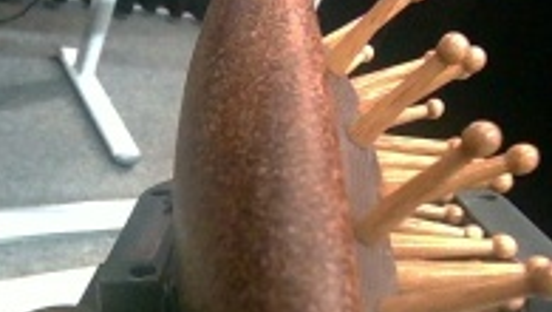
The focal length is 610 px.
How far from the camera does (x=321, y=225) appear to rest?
0.065 metres

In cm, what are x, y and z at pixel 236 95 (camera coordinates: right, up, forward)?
(-0.5, 0.7, 7.4)

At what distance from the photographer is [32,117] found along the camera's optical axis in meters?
1.534

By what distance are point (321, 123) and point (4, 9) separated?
206.0 cm

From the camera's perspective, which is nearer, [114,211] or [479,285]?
[479,285]

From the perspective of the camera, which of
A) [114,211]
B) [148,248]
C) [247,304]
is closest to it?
[247,304]

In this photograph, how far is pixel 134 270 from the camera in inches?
3.17

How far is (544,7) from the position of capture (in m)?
1.212

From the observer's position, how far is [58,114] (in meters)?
1.586

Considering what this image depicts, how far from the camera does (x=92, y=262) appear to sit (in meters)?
1.257

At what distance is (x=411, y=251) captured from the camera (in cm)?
8.9

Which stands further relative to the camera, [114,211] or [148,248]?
[114,211]

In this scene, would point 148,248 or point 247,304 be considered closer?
point 247,304

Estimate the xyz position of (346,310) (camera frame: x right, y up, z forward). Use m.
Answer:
(0.007, -0.016, 0.063)

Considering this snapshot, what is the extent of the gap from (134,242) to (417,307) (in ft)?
0.133

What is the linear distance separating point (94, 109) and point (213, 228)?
5.274ft

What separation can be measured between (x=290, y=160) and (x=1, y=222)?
4.214 ft

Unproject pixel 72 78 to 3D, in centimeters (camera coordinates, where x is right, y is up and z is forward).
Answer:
(-56.7, 21.4, 170.8)

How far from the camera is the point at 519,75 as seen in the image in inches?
48.84

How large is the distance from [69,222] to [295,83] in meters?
1.307

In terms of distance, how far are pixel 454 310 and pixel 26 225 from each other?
1.289 m

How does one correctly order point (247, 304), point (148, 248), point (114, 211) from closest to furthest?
point (247, 304), point (148, 248), point (114, 211)

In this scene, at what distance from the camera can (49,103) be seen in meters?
1.608
